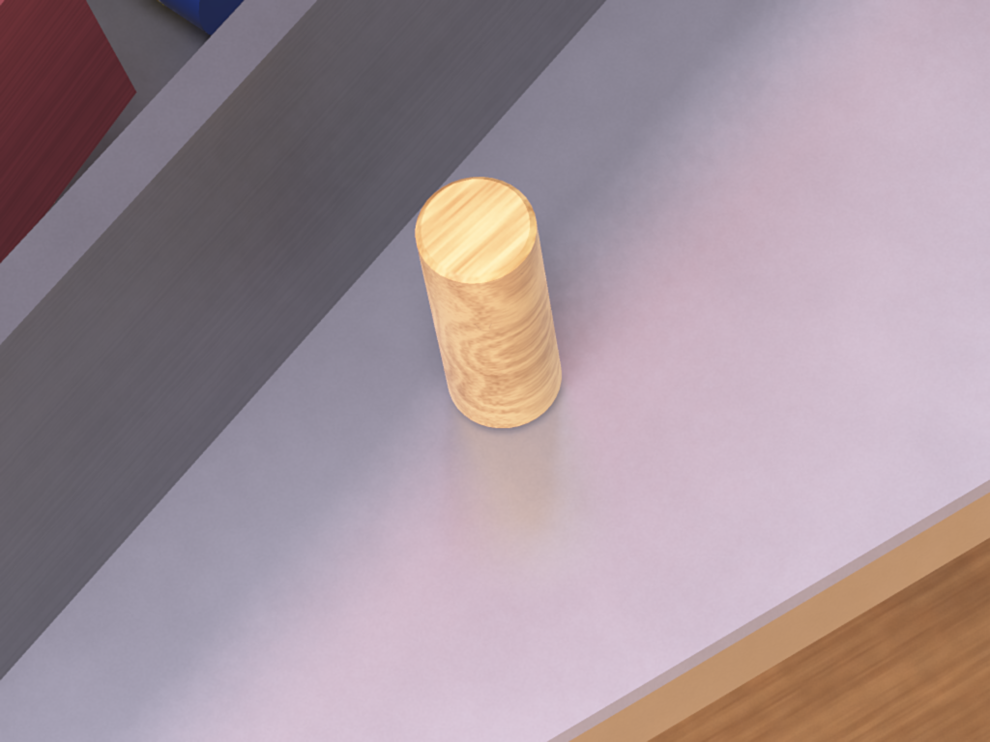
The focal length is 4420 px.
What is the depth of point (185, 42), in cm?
112.8
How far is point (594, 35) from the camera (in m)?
1.121
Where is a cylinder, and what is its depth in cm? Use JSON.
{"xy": [489, 300], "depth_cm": 101.3}
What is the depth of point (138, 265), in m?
0.992
